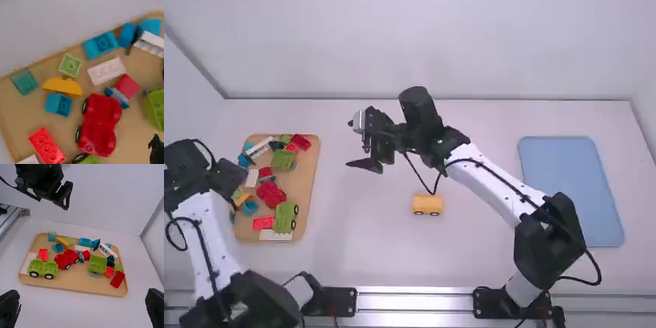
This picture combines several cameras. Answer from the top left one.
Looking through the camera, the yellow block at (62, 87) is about 11.3 inches away.
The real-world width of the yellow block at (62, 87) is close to 0.9 inches.
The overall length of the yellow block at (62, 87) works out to 2.4 inches.
